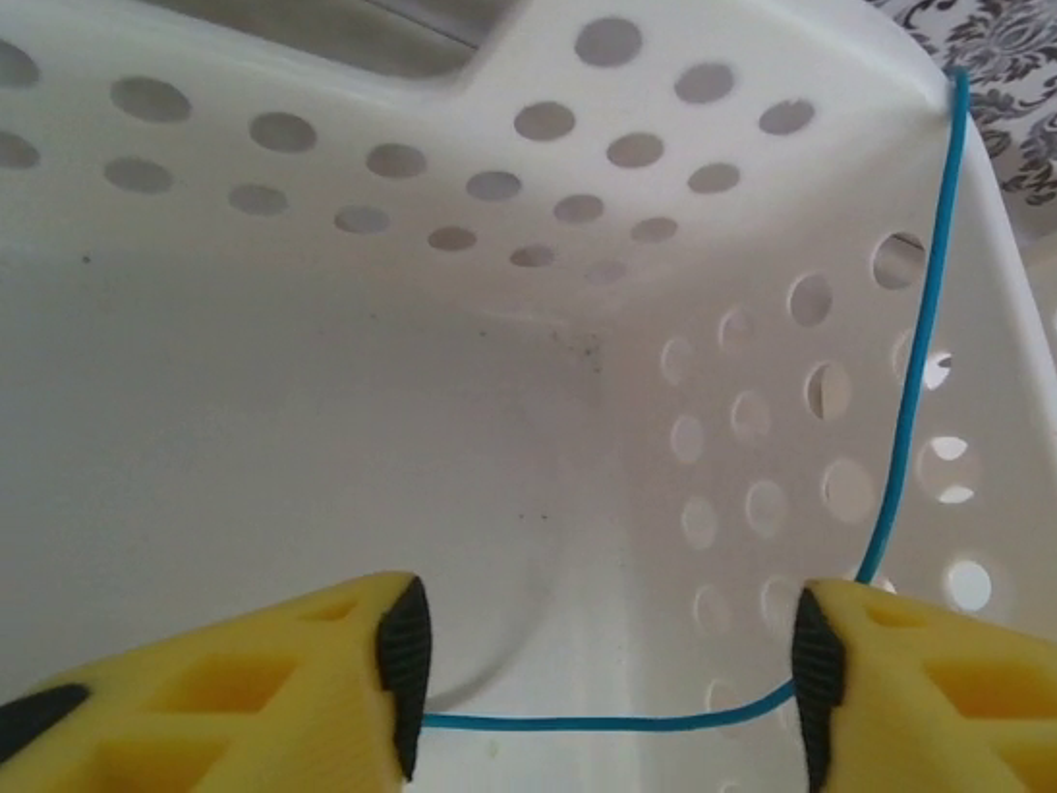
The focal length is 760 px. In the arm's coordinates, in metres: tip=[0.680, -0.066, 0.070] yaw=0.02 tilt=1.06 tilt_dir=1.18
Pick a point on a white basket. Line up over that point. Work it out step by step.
White basket: at (267, 405)
Spot straight below the gripper: (475, 636)
Error right in the picture ≈ -0.038 m
Error up in the picture ≈ 0.031 m
Picture right, in the arm's axes = (cos(yaw), sin(yaw)) = (cos(0.02), sin(0.02)) = (1.000, 0.020)
Picture up, in the arm's axes = (-sin(yaw), cos(yaw)) = (-0.020, 1.000)
Move = error right × picture right + error up × picture up = -0.038 × (1.000, 0.020) + 0.031 × (-0.020, 1.000) = (-0.039, 0.030) m
Target = tip + move = (0.680, -0.066) + (-0.039, 0.030) = (0.641, -0.036) m
Distance to move = √((-0.039)² + 0.030²) = 0.049 m
Lined up before the move (within 0.02 m)? 0.049 ≥ 0.02, so no
